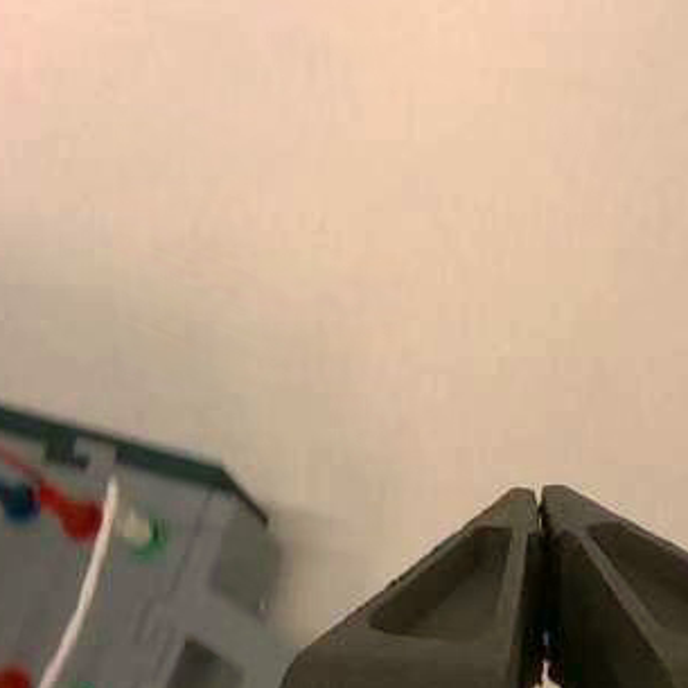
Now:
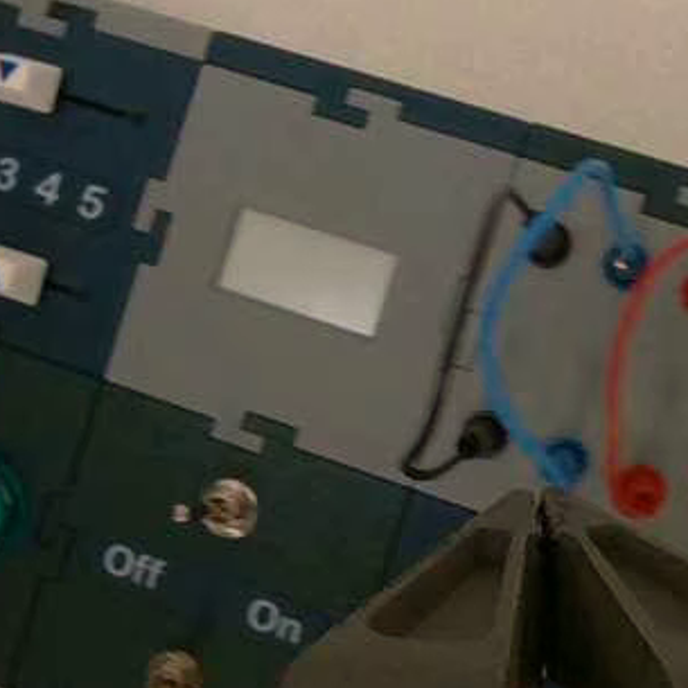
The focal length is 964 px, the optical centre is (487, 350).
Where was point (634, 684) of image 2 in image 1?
on the gripper
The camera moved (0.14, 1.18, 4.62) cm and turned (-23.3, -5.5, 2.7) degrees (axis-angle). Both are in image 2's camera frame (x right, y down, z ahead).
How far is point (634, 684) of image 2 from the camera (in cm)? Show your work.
Match in image 1: it moves with the camera, so can't triangulate
Depth ≈ 8.8 cm
